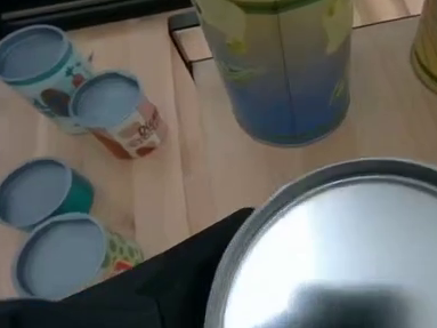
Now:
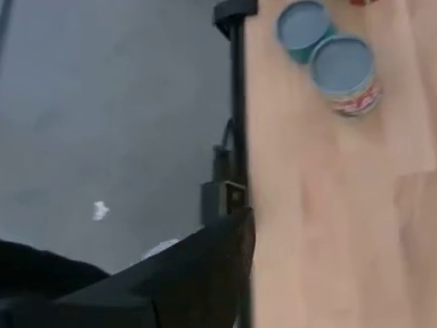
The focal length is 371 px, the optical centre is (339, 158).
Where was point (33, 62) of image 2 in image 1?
out of view
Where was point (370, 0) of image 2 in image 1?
[137, 154]
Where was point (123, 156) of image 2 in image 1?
out of view
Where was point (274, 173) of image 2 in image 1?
out of view
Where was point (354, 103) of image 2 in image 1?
hidden
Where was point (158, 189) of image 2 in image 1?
out of view
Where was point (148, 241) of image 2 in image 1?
out of view
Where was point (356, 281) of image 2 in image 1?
out of view
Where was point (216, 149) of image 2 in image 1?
out of view
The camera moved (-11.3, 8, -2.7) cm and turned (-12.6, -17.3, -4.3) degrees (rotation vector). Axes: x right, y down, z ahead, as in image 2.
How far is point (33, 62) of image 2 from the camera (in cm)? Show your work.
Same point in image 1: out of view, so can't triangulate
Depth by eye ~ 179.2 cm
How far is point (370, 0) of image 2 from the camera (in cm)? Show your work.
Same point in image 1: (137, 154)
Lens distortion: small
Without the rotation = (137, 154) rotated by (12.6, 17.3, 4.3) degrees = (265, 65)
Parallax in x = 265 - 370 = -105 px
Pixels from centre = 265 - 339 = -74 px
Depth = (focal length * move right - pixels from centre * move ahead) / parallax = (371 * (-11.3) - (-74) * (-2.7)) / (-105) = (-4192.3 - 199.8) / (-105) = -4392.1 / (-105) = 41.8 cm
